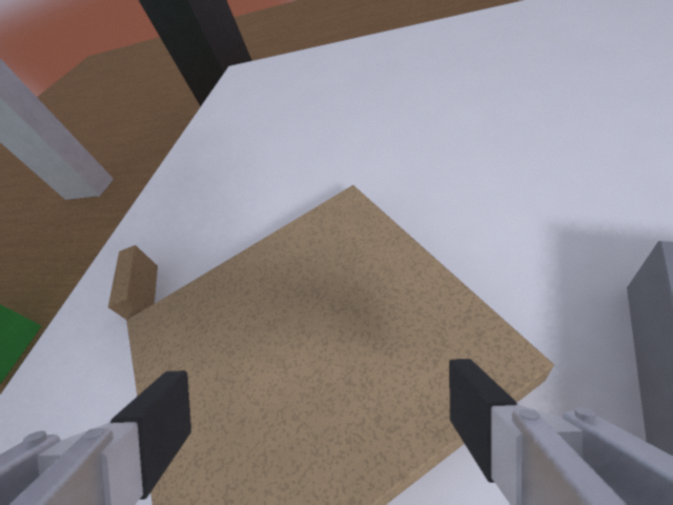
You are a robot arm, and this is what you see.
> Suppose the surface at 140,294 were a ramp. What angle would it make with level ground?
About 90°
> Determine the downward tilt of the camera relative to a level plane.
About 48°
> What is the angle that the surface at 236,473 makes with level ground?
About 0°
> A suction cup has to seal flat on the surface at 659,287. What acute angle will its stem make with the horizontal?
About 0°
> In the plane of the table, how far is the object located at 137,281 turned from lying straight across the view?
About 74°
